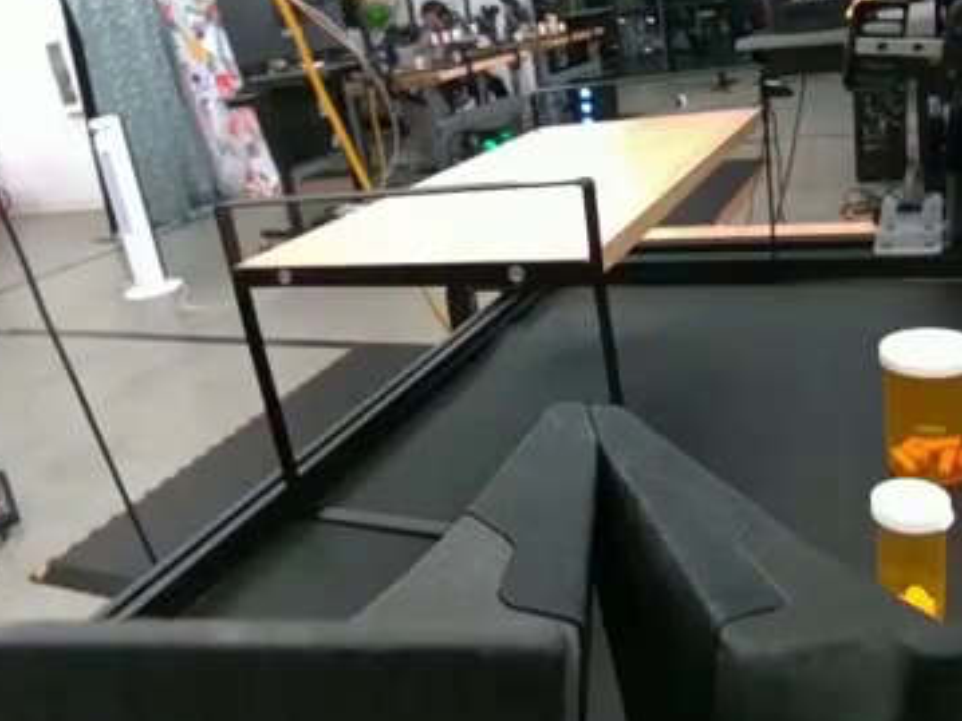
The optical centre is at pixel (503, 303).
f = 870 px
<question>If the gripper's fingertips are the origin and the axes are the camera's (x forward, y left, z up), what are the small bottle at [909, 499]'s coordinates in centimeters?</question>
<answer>20.5, -13.8, -5.2</answer>
